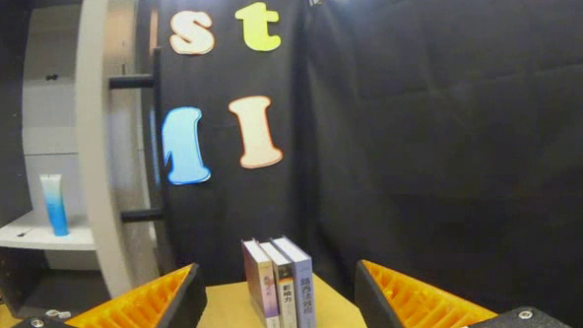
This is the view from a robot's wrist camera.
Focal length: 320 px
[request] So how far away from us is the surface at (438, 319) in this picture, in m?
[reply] about 0.092 m
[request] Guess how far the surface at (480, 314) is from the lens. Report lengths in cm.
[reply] about 8.6 cm
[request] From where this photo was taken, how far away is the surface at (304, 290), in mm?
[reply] about 658 mm
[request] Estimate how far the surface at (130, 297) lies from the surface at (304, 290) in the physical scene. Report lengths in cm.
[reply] about 61.6 cm
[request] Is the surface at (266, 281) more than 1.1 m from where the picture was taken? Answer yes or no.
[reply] no
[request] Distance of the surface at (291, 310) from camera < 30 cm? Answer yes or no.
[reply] no
